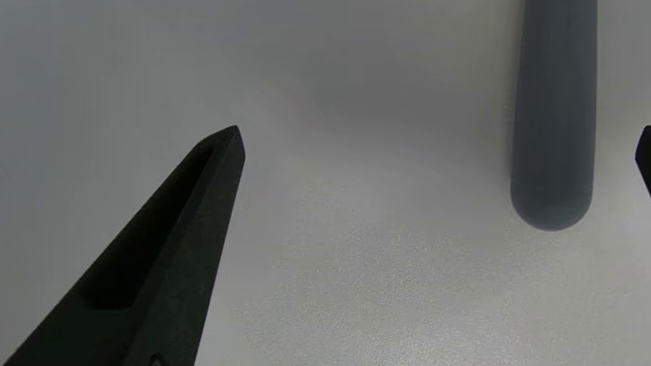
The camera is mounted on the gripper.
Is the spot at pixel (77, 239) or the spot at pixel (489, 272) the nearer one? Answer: The spot at pixel (489, 272)
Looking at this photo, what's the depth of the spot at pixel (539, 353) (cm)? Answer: 17.0 cm
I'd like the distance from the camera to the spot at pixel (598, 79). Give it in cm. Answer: 15.4 cm
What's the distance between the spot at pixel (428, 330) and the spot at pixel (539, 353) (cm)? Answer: 3.8 cm
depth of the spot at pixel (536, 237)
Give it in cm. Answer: 16.5 cm
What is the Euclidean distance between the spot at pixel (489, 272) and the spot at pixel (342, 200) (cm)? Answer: 5.5 cm
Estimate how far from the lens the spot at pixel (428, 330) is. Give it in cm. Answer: 17.7 cm
